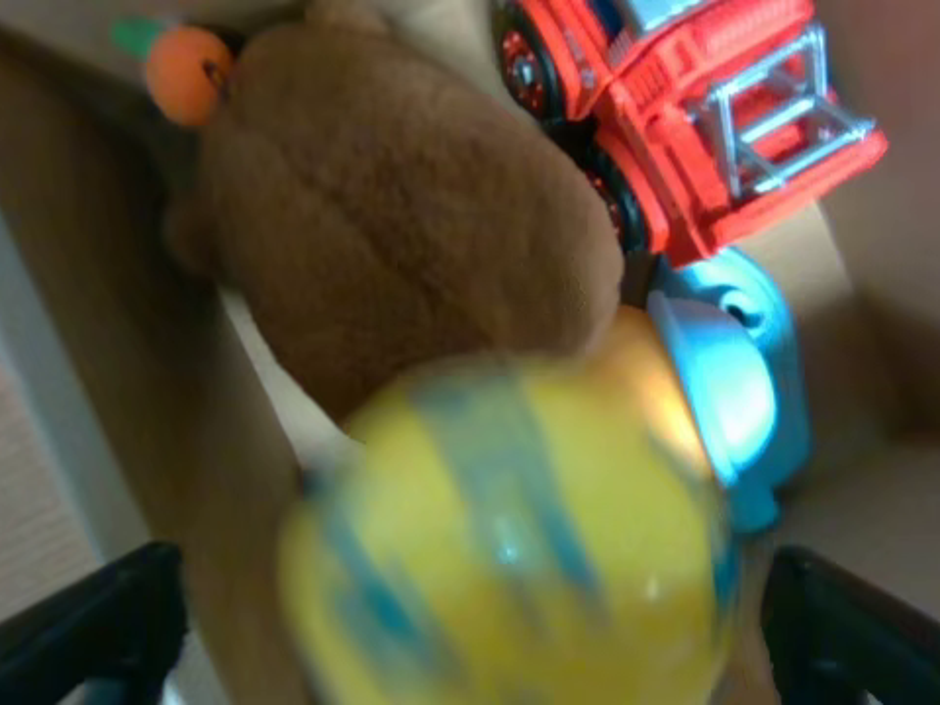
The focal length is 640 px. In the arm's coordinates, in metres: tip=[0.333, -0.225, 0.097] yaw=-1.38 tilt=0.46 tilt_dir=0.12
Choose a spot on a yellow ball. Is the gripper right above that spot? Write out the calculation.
Yellow ball: pixel (510, 564)
Going straight down, the gripper lands at: (459, 579)
Offset right in the picture ≈ 0.007 m
Offset up in the picture ≈ 0.005 m
Picture right, in the arm's axes = (cos(yaw), sin(yaw)) = (cos(-1.38), sin(-1.38)) = (0.190, -0.982)
Picture up, in the arm's axes = (-sin(yaw), cos(yaw)) = (0.982, 0.190)
Move = offset right × picture right + offset up × picture up = 0.007 × (0.190, -0.982) + 0.005 × (0.982, 0.190) = (0.006, -0.006) m
Goal = tip + move = (0.333, -0.225) + (0.006, -0.006) = (0.339, -0.231) m
Distance to move = √(0.006² + (-0.006)²) = 0.008 m
Lined up (within 0.02 m)? 0.008 < 0.02, so yes
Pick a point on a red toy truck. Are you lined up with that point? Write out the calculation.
Red toy truck: pixel (731, 140)
Going straight down, the gripper lands at: (459, 579)
Offset right in the picture ≈ 0.058 m
Offset up in the picture ≈ 0.080 m
Picture right, in the arm's axes = (cos(yaw), sin(yaw)) = (cos(-1.38), sin(-1.38)) = (0.190, -0.982)
Picture up, in the arm's axes = (-sin(yaw), cos(yaw)) = (0.982, 0.190)
Move = offset right × picture right + offset up × picture up = 0.058 × (0.190, -0.982) + 0.080 × (0.982, 0.190) = (0.090, -0.042) m
Goal = tip + move = (0.333, -0.225) + (0.090, -0.042) = (0.423, -0.267) m
Distance to move = √(0.090² + (-0.042)²) = 0.099 m
Lined up (within 0.02 m)? 0.099 ≥ 0.02, so no
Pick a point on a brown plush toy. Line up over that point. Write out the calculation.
Brown plush toy: pixel (396, 218)
Going straight down, the gripper lands at: (459, 579)
Offset right in the picture ≈ -0.012 m
Offset up in the picture ≈ 0.056 m
Picture right, in the arm's axes = (cos(yaw), sin(yaw)) = (cos(-1.38), sin(-1.38)) = (0.190, -0.982)
Picture up, in the arm's axes = (-sin(yaw), cos(yaw)) = (0.982, 0.190)
Move = offset right × picture right + offset up × picture up = -0.012 × (0.190, -0.982) + 0.056 × (0.982, 0.190) = (0.053, 0.022) m
Goal = tip + move = (0.333, -0.225) + (0.053, 0.022) = (0.386, -0.203) m
Distance to move = √(0.053² + 0.022²) = 0.057 m
Lined up before the move (within 0.02 m)? 0.057 ≥ 0.02, so no
